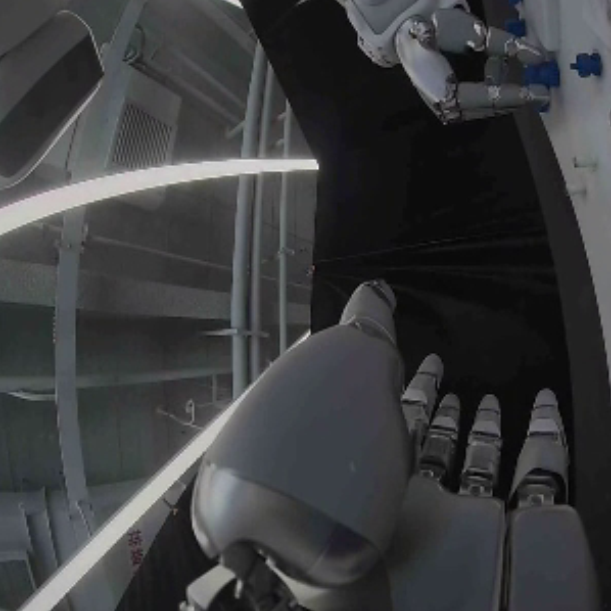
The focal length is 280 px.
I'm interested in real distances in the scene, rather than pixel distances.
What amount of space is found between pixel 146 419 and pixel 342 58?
272.0 cm

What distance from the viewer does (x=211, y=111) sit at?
2.732 meters

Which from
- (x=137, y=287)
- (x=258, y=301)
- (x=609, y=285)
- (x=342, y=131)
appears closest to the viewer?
(x=609, y=285)

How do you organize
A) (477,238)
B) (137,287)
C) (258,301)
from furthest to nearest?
1. (258,301)
2. (137,287)
3. (477,238)

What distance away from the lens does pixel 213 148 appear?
9.195 ft

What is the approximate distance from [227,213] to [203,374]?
4.175 ft

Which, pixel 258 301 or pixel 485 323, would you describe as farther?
pixel 258 301

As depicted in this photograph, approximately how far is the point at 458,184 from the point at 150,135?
2.581 meters

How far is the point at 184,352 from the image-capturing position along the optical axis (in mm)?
2444

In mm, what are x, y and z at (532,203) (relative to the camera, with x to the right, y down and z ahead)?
(839, -319, 789)

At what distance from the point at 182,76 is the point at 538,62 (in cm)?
330.5

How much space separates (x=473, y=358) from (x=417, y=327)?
9.23 inches

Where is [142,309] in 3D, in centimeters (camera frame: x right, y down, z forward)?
(-123.9, 2.3, 195.1)

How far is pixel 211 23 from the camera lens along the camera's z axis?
2626 mm

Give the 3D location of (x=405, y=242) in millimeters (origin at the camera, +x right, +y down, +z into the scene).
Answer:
(440, -230, 1168)

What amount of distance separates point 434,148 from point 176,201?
7.100 ft

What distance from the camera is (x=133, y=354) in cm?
213.3

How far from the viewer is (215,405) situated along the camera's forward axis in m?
2.494

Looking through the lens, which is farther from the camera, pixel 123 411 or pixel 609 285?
pixel 123 411

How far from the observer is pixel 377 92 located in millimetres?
1242

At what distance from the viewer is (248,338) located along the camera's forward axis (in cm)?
235.7

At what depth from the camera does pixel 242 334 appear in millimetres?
2280
